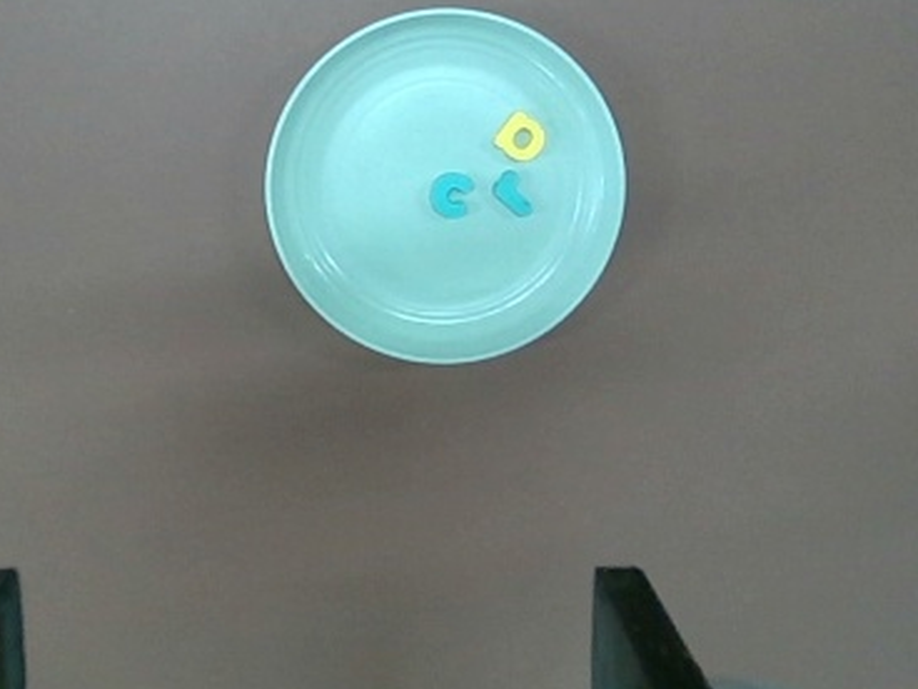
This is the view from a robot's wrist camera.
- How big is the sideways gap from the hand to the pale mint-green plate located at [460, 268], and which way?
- Approximately 6.0 centimetres to the right.
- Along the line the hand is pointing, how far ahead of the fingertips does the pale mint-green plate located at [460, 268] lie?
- About 39.5 centimetres along the axis.
